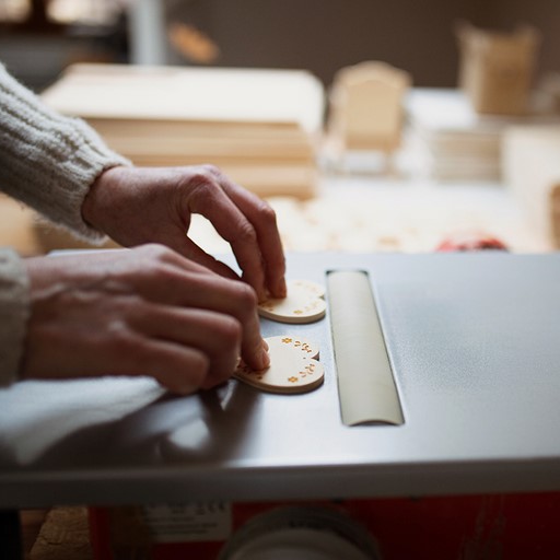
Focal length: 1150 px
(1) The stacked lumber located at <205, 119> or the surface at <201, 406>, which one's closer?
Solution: the surface at <201, 406>
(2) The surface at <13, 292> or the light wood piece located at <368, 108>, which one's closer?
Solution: the surface at <13, 292>
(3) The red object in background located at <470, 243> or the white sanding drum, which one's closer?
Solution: the white sanding drum
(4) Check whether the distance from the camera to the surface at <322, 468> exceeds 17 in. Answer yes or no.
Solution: yes
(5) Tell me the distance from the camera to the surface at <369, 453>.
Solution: 32.5 in
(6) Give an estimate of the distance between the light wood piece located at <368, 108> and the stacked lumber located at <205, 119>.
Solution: 10.6 in
